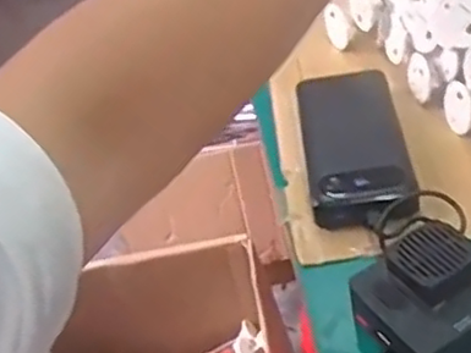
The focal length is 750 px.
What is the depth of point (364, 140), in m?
0.53
